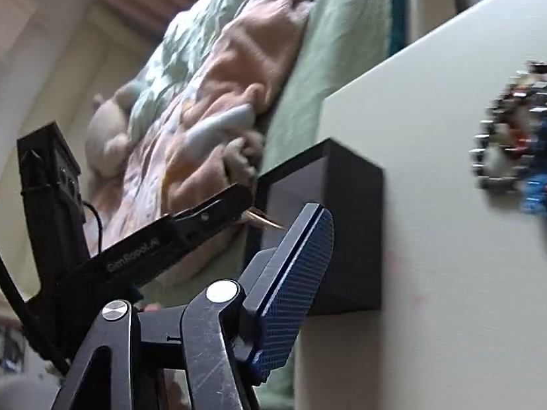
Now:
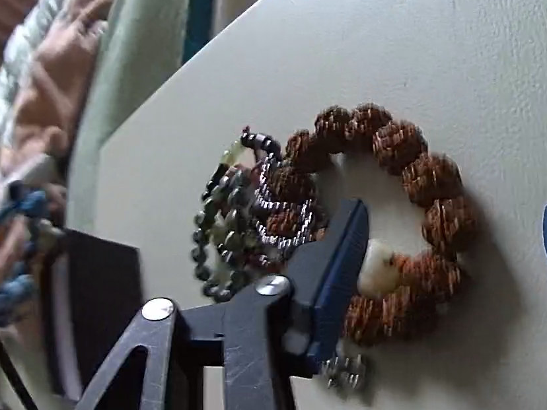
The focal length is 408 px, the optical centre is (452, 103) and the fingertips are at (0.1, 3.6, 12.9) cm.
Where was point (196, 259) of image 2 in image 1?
[478, 158]
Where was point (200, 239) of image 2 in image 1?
[484, 143]
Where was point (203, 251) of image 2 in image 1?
[483, 153]
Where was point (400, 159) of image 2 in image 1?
out of view
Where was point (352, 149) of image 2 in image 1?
out of view
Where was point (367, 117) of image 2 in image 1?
out of view
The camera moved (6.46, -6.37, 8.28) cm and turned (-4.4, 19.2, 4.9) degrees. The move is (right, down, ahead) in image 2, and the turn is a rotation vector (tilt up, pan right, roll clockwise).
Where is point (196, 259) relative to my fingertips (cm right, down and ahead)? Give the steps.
Same point in image 1: (478, 158)
Lens distortion: too large to triangulate
Depth by eye ≈ 17.1 cm
Right of the camera ≈ -13.4 cm
Down from the camera ≈ 8.1 cm
Offset = (right, down, depth) - fingertips = (-13.4, 8.1, 17.1) - (0.1, 3.6, 12.9) = (-13.5, 4.5, 4.2) cm
Would closing now pinch that exact spot? no
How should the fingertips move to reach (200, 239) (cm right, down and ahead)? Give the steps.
Same point in image 1: (484, 143)
Lens distortion: too large to triangulate
Depth by eye ≈ 17.3 cm
Right of the camera ≈ -13.0 cm
Down from the camera ≈ 7.0 cm
Offset = (right, down, depth) - fingertips = (-13.0, 7.0, 17.3) - (0.1, 3.6, 12.9) = (-13.1, 3.4, 4.4) cm
Would closing now pinch that exact spot? no
